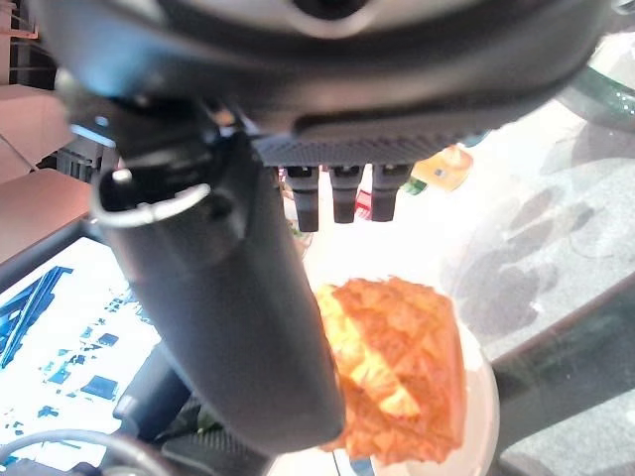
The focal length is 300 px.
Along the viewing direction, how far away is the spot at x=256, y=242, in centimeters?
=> 6.0 centimeters
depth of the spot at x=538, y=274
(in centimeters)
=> 29.4 centimeters
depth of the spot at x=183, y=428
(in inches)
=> 6.9 inches
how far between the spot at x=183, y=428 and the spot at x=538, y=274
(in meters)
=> 0.332 meters
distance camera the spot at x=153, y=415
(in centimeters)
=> 17.7 centimeters
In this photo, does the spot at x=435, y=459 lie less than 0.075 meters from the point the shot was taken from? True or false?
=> False
